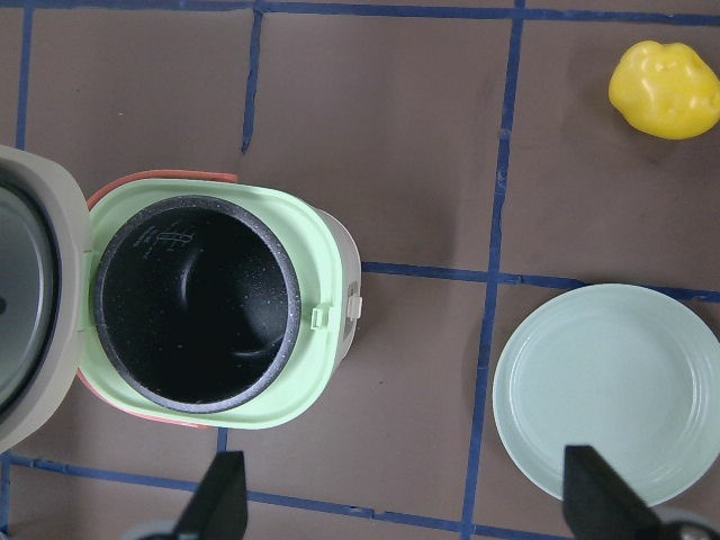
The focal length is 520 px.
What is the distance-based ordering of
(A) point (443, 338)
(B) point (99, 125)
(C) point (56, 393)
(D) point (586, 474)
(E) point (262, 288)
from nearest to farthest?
(D) point (586, 474) < (C) point (56, 393) < (E) point (262, 288) < (A) point (443, 338) < (B) point (99, 125)

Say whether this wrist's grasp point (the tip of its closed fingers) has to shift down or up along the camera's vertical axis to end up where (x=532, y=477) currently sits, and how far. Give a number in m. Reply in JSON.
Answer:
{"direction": "down", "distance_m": 0.127}

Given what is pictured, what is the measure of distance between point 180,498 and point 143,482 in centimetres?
4.3

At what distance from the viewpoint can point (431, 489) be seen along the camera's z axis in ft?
1.620

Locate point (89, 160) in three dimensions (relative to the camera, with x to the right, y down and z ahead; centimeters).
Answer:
(-28.1, -10.8, 52.5)

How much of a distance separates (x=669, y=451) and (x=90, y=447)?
1.840 ft

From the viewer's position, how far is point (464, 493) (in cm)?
49.0

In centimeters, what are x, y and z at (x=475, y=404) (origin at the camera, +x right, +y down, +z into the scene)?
(10.1, 12.9, 48.5)

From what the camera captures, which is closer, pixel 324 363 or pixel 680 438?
pixel 324 363

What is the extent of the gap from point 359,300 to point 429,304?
99mm

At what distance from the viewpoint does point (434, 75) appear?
18.77 inches

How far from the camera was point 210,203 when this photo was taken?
1.074 feet

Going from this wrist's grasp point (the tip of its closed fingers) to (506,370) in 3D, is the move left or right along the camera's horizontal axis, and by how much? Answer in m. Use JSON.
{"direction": "right", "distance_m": 0.113}

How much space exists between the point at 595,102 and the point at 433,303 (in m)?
0.229

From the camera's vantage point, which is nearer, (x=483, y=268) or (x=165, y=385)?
(x=165, y=385)

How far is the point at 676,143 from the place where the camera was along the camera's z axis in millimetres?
451

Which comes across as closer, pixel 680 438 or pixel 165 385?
pixel 165 385

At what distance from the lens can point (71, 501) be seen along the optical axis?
545 mm

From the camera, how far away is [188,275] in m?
0.432

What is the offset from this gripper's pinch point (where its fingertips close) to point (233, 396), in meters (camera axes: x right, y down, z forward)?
(-0.093, 0.020, 0.162)

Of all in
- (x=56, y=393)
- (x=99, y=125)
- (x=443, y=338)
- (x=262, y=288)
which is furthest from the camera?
(x=99, y=125)

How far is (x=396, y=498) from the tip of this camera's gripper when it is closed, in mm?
376

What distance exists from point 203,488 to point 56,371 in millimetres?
248

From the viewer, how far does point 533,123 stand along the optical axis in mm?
467

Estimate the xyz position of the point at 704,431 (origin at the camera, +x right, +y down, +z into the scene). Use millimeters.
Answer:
(292, 143, 447)

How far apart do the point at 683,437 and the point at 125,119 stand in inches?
23.61

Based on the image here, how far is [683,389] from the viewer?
0.451 meters
